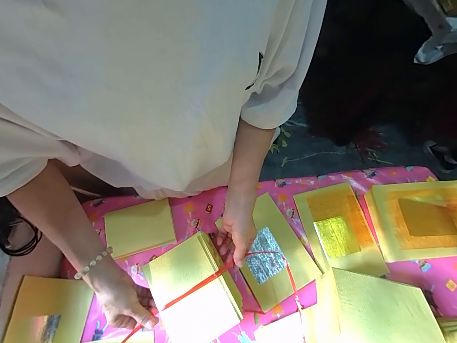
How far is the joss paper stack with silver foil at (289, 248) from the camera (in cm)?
53.9
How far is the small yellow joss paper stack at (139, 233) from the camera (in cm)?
55.4
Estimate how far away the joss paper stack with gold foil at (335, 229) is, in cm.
55.5
